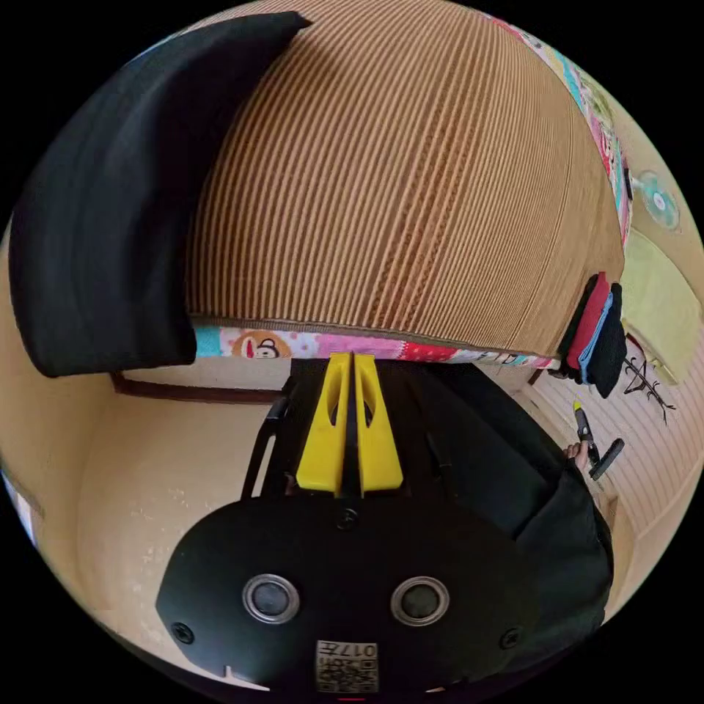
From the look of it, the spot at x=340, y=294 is twenty-two centimetres from the camera.
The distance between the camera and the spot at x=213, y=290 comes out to seventeen centimetres.
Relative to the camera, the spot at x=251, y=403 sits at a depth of one hundred nine centimetres.
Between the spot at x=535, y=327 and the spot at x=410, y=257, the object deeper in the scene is the spot at x=535, y=327.
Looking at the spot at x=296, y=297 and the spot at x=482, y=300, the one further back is the spot at x=482, y=300.
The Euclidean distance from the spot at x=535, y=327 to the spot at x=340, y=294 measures forty-nine centimetres.
